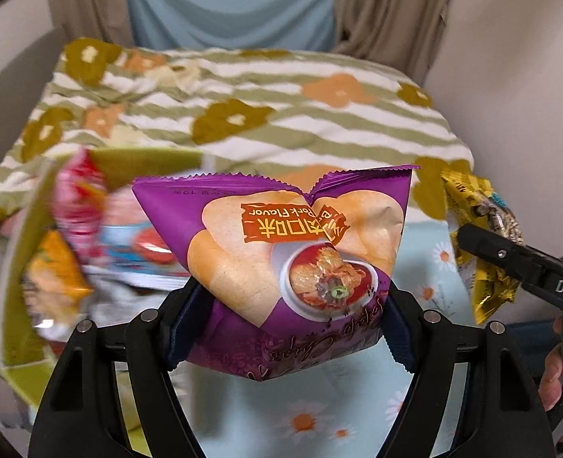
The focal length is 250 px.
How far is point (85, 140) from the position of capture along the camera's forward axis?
1.828ft

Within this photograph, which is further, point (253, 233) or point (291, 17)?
point (291, 17)

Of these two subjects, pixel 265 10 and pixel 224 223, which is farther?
pixel 265 10

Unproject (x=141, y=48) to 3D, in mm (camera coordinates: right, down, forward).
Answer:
(-824, -988, 947)

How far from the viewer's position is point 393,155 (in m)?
0.670

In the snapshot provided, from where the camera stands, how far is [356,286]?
0.238 ft

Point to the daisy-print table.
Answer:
[293, 409]

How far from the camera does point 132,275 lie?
0.554 feet

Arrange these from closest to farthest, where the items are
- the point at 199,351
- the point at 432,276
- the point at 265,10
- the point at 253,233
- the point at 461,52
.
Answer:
1. the point at 253,233
2. the point at 199,351
3. the point at 432,276
4. the point at 461,52
5. the point at 265,10

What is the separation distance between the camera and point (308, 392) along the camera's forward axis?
0.244 metres

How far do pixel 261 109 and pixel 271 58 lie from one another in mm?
350

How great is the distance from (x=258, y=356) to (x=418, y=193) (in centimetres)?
67.4

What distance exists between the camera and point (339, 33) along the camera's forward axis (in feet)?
3.080

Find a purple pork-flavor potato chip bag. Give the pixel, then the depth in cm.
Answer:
(289, 253), 7.2 cm

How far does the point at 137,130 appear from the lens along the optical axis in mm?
649

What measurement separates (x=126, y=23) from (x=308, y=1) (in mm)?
1001

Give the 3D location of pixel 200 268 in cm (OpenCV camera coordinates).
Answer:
(-2.4, 1.2, 7.0)

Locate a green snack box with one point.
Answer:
(25, 277)

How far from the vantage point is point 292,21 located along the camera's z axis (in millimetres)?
995

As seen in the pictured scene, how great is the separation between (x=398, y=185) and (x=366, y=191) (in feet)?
0.055
